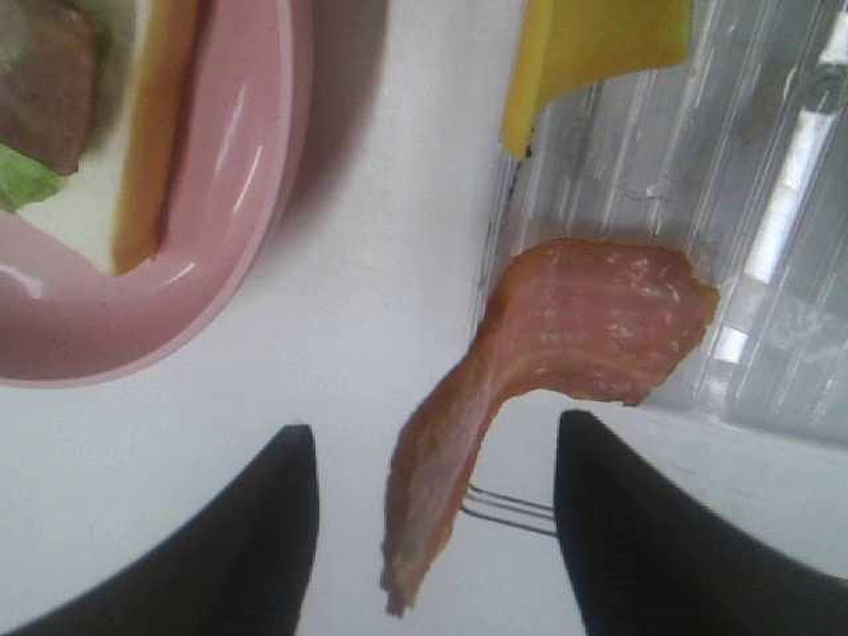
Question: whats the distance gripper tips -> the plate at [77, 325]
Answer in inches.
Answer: 5.6 inches.

